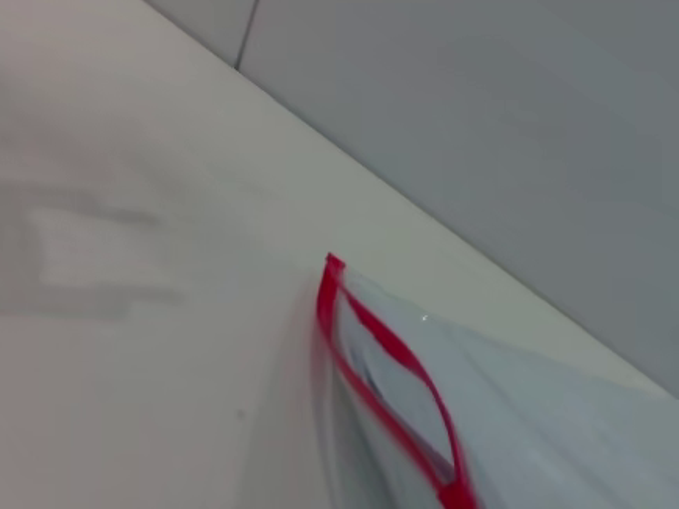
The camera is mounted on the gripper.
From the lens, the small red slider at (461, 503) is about 0.343 meters away.
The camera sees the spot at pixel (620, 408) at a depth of 0.437 meters.
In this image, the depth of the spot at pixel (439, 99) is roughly 0.521 meters.
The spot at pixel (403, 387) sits 0.393 meters from the camera.
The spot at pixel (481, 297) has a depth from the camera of 0.484 meters.
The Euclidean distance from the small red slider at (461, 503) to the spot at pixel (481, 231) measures 0.210 meters.
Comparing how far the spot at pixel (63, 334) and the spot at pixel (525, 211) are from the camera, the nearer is the spot at pixel (63, 334).
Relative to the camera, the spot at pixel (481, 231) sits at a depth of 0.522 meters.
